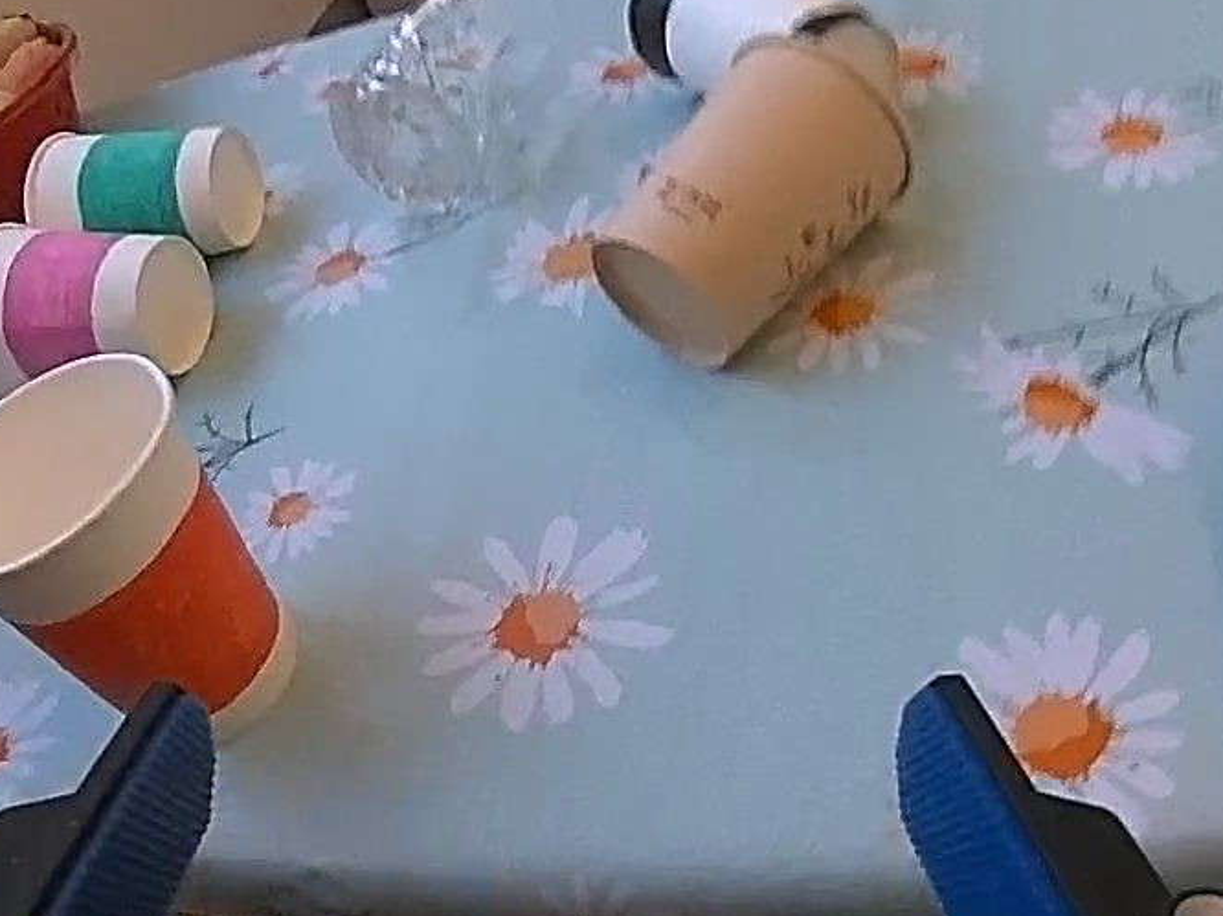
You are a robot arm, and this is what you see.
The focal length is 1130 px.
- For an observer opposite the camera and looking at it, does the orange-banded paper cup seen at [105, 557] appear to the right of the tan paper cup seen at [790, 158]? Format: JSON
- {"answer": "yes"}
- After spinning the image half a turn, is the orange-banded paper cup seen at [105, 557] on the right-hand side? Format: JSON
- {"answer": "yes"}
